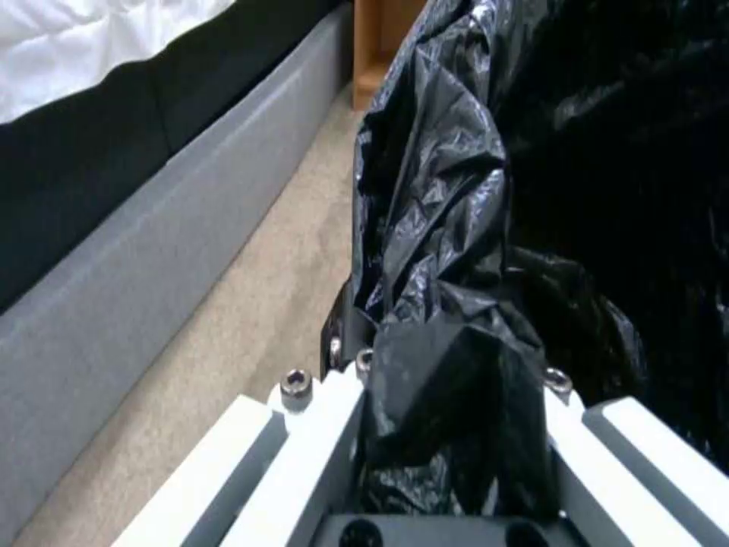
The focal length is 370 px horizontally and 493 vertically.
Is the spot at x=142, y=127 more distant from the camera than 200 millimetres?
Yes.
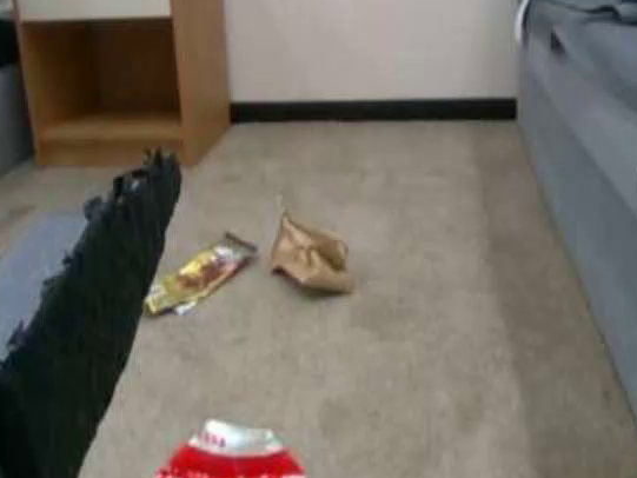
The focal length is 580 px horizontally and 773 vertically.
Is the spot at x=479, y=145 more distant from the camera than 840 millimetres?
Yes.
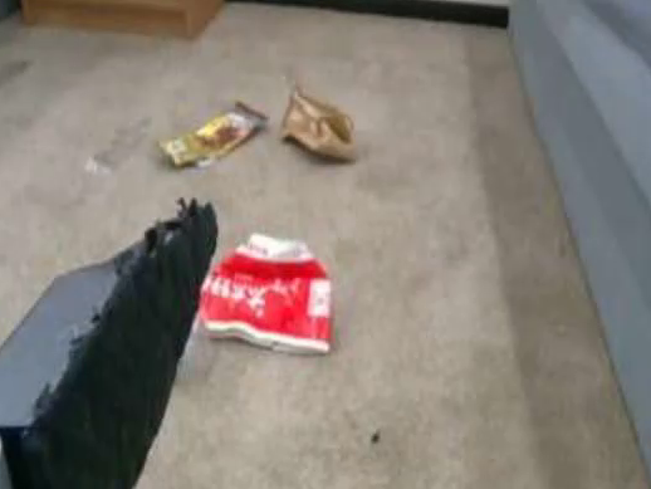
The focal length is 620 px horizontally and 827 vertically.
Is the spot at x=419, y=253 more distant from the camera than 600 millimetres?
Yes.
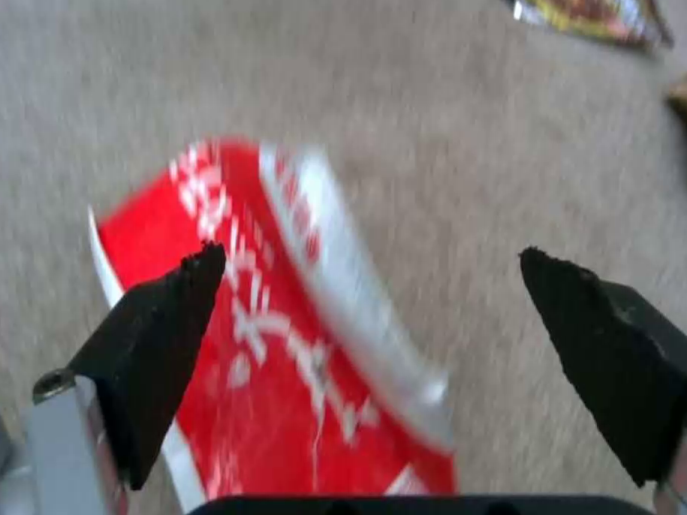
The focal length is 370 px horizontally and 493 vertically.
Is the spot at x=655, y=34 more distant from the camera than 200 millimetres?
Yes.
